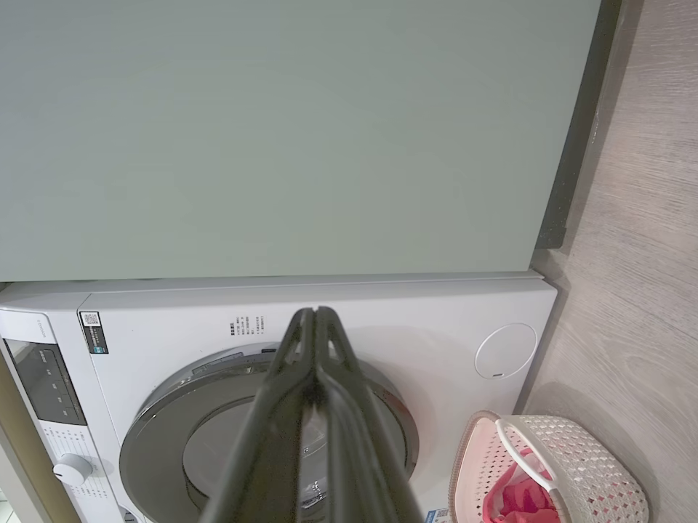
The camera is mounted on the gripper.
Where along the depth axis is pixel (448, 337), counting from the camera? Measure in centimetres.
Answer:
58 centimetres.
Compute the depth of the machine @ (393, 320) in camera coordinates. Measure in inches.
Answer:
22 inches.
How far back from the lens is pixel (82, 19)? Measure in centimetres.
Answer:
35 centimetres.
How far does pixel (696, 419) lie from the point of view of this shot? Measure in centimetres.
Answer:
43 centimetres.
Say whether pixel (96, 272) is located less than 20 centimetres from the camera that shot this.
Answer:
No.
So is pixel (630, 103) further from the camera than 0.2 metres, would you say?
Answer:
Yes.
